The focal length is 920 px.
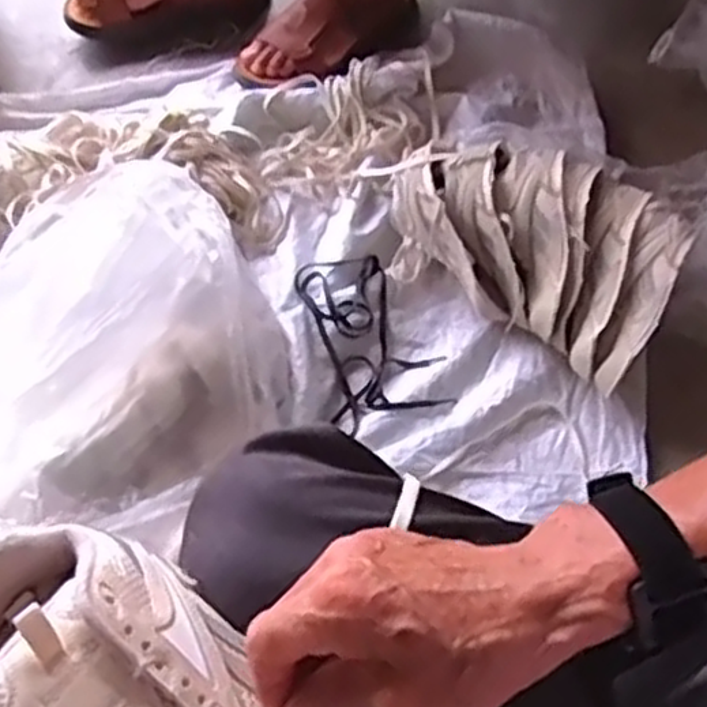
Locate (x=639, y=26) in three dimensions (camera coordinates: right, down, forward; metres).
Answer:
(0.425, -0.486, 1.362)

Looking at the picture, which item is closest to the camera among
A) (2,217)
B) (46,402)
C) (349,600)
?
(349,600)

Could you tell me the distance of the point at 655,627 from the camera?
337 millimetres

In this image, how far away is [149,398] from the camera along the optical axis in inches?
32.06

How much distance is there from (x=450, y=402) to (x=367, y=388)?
93 mm

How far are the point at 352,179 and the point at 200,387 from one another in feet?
1.289

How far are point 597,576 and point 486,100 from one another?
37.15 inches

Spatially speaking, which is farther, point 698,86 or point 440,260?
point 698,86

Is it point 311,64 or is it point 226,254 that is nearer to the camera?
point 226,254

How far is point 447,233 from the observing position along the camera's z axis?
1.013 m

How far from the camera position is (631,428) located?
3.280 feet

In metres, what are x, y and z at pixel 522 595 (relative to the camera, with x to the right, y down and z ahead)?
(0.063, 0.090, 0.342)

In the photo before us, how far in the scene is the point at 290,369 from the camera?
949 millimetres

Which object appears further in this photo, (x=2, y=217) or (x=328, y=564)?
(x=2, y=217)

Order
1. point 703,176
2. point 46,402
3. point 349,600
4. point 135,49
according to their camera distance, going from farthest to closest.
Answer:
point 135,49 → point 703,176 → point 46,402 → point 349,600

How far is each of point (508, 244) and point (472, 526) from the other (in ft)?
1.920

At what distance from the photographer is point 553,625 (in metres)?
0.341

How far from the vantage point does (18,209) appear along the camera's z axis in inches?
40.43

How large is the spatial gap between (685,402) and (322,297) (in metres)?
0.429

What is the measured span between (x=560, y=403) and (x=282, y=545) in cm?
64.0

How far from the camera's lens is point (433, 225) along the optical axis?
3.347 ft

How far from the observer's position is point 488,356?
1043 mm

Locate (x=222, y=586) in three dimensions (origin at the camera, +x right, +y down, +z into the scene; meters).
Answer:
(-0.062, 0.110, 0.437)
